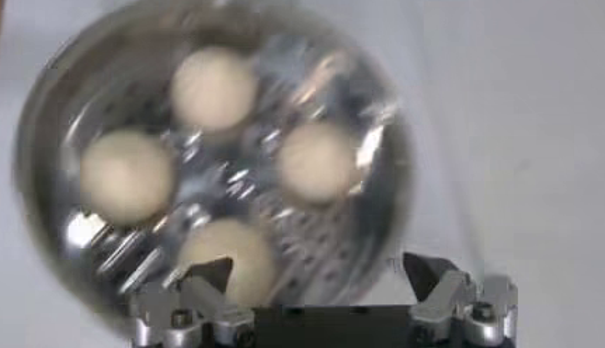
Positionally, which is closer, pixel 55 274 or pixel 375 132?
pixel 55 274

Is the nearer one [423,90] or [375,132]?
[375,132]

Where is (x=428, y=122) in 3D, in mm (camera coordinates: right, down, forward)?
(184, -75, 672)

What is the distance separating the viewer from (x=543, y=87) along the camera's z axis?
2.410 feet

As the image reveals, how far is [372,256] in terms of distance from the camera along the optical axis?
1.173 ft

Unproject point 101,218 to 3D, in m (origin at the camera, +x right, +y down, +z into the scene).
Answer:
(-0.162, 0.036, 0.376)

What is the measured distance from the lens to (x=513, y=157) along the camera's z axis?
0.669 meters

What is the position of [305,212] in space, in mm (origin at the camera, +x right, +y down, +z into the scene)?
(3, 35, 425)

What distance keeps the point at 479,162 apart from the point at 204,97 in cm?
42.3

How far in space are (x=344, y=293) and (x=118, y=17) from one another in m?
0.285

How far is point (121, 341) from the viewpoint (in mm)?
485

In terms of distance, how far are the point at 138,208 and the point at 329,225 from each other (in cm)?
16.5

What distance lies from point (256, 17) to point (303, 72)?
70 millimetres

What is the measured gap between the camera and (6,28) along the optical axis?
0.615m

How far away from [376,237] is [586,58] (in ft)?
2.103

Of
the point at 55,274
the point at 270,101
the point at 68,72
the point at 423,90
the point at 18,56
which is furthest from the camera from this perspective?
the point at 423,90

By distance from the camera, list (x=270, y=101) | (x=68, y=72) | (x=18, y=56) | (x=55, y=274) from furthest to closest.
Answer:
(x=18, y=56) → (x=270, y=101) → (x=68, y=72) → (x=55, y=274)

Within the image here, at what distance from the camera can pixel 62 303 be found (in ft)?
1.604

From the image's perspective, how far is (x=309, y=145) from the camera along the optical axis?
1.359 ft

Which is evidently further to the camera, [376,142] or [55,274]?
[376,142]

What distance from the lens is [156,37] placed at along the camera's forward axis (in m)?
0.417

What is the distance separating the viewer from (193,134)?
1.406 feet

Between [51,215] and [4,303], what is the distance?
204mm
